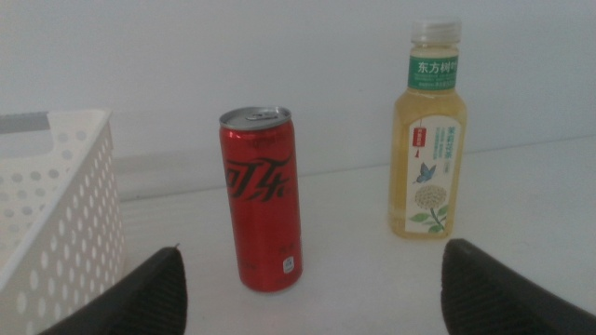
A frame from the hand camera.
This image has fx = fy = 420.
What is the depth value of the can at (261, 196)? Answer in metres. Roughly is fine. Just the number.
0.30

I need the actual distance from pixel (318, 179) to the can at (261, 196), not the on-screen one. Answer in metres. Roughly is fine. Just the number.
0.25

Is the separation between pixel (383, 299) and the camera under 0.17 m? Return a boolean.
false

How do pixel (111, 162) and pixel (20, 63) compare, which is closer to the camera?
pixel (111, 162)

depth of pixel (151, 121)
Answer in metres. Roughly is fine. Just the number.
0.48

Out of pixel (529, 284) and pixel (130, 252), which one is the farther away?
pixel (130, 252)

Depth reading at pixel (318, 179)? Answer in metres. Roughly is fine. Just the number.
0.55

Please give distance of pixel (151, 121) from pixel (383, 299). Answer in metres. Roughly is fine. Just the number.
0.32

